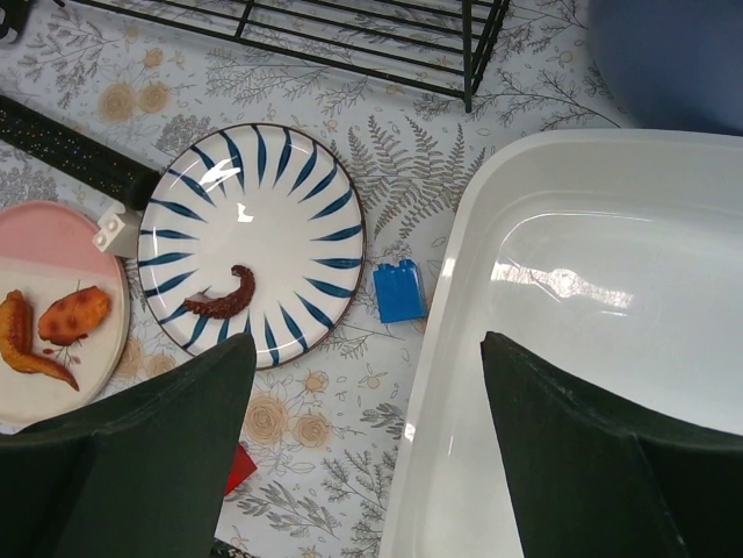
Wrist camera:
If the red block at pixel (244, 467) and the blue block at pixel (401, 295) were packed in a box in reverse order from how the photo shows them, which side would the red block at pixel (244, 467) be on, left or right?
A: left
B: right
B
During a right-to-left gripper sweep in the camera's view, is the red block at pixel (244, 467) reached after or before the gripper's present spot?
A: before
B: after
B
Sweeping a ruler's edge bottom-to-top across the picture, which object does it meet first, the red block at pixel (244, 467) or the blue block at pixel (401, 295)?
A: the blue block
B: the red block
B
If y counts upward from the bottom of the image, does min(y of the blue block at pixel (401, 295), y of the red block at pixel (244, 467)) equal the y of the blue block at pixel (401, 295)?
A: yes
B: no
B
